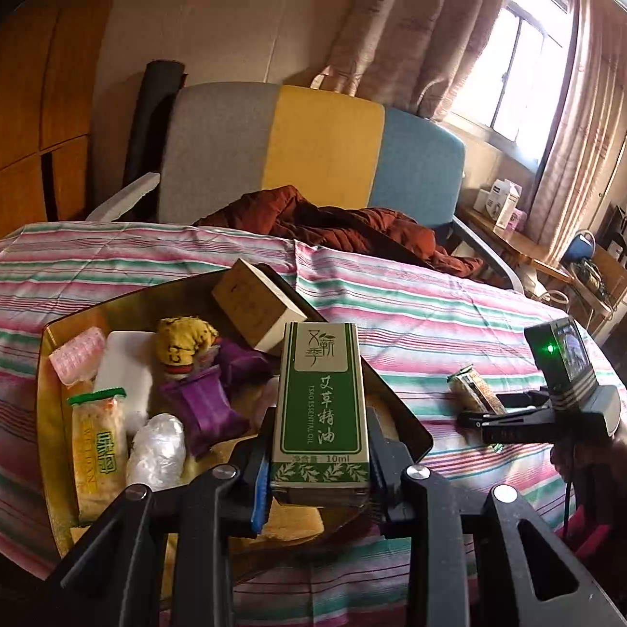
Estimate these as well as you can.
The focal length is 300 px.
Query: Nearer to camera: the plain tan cardboard box, or the crumpled purple wrapper?
Options: the plain tan cardboard box | the crumpled purple wrapper
Result: the crumpled purple wrapper
Query: how far away is the tall green-and-white cardboard carton from the camera in this shot
Options: 56.2 cm | 10.4 cm | 32.0 cm | 18.2 cm
Result: 10.4 cm
Query: More than 6.5 cm wide: is that true of the tall green-and-white cardboard carton?
Options: Yes | No
Result: No
Query: Based on this photo, what's the distance between the tall green-and-white cardboard carton at (320, 403) and the crumpled purple wrapper at (208, 408)?
Options: 14.4 cm | 10.2 cm
Result: 14.4 cm
Query: How far away from the viewer does the white block sit?
Options: 8.7 cm | 21.8 cm | 13.8 cm
Result: 21.8 cm
